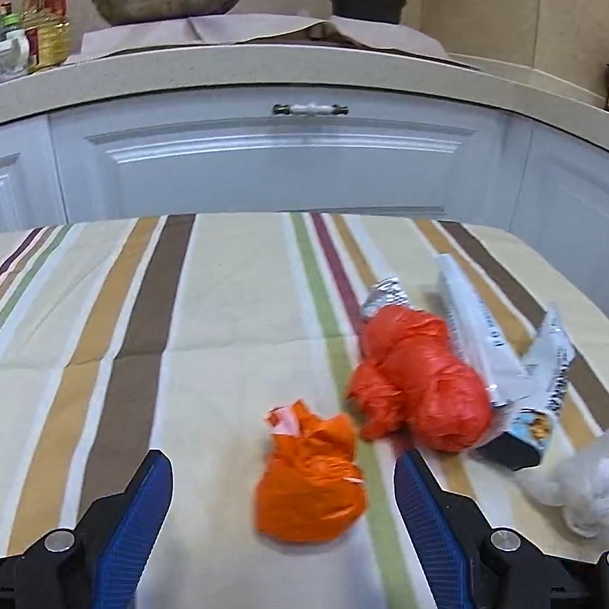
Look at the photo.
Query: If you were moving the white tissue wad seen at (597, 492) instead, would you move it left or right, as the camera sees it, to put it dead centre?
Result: Left.
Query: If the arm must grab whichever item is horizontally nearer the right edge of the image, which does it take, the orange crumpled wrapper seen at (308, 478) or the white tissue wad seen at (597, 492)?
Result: The white tissue wad.
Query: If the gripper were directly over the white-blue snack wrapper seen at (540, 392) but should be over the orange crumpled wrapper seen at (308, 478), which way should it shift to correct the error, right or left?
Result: Left.
